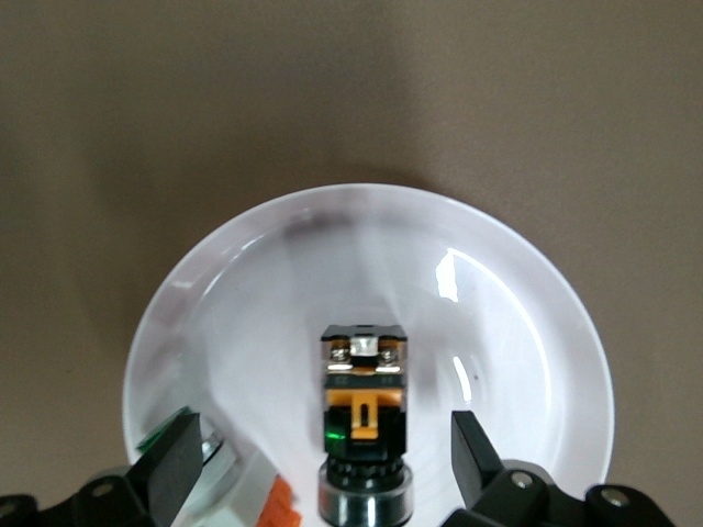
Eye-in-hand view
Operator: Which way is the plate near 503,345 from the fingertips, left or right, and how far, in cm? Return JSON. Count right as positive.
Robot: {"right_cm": 7.0}
